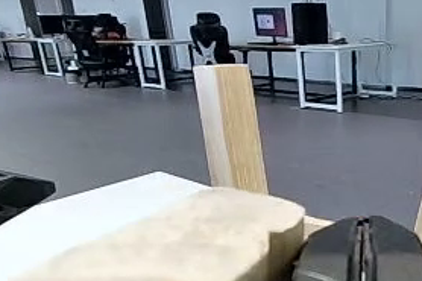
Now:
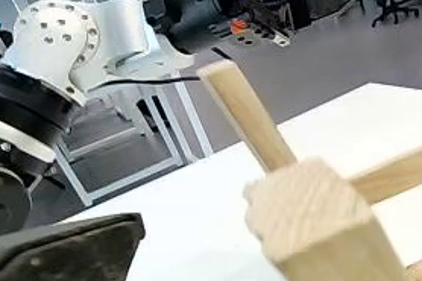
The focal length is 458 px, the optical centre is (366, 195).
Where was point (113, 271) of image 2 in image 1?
on the gripper
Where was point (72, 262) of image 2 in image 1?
on the gripper
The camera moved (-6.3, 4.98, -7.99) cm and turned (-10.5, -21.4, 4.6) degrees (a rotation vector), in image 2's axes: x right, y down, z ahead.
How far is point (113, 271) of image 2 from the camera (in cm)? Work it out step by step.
Match in image 1: it moves with the camera, so can't triangulate
Depth ≈ 9.0 cm
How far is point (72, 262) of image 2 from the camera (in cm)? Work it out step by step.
Match in image 1: it moves with the camera, so can't triangulate
Depth ≈ 7.8 cm
